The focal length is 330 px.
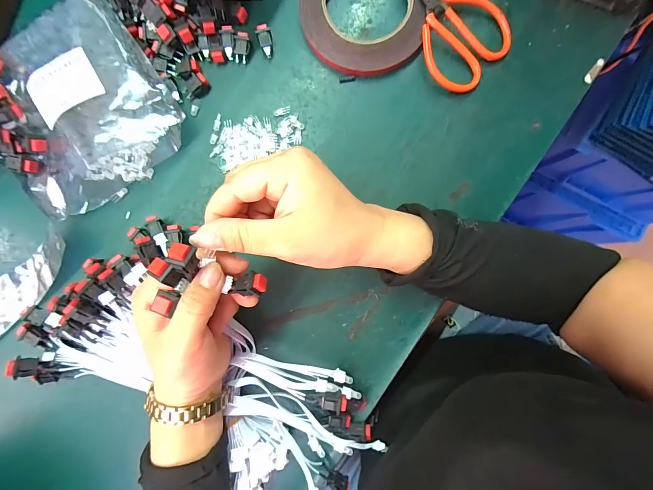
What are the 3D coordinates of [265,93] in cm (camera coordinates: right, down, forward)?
(-5.8, -14.3, 31.0)

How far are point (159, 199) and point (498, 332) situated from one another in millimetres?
422

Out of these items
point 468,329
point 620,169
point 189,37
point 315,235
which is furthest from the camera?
point 620,169

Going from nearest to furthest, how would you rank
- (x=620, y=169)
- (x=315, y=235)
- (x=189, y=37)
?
1. (x=315, y=235)
2. (x=189, y=37)
3. (x=620, y=169)

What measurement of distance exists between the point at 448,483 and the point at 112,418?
29.5 cm

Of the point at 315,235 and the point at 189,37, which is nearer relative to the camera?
the point at 315,235

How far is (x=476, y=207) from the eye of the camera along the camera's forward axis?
12.11 inches

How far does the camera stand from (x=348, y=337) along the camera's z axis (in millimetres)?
304

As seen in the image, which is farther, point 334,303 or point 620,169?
point 620,169

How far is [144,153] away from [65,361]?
0.636 ft

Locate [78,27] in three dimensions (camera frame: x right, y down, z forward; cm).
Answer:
(-21.5, -18.8, 28.6)

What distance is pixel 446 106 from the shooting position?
309mm

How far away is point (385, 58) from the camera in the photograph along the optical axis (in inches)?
11.81

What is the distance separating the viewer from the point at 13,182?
289mm

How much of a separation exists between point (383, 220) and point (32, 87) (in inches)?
11.89

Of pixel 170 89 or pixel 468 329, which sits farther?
pixel 468 329

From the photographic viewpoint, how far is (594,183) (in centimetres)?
74.0

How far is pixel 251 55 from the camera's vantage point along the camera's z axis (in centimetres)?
31.0

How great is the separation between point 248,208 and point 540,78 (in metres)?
0.30

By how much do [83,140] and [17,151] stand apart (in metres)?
0.05

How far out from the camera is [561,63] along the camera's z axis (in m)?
0.31

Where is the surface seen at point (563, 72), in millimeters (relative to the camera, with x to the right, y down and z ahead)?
(222, -162, 309)

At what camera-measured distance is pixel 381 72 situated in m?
0.30
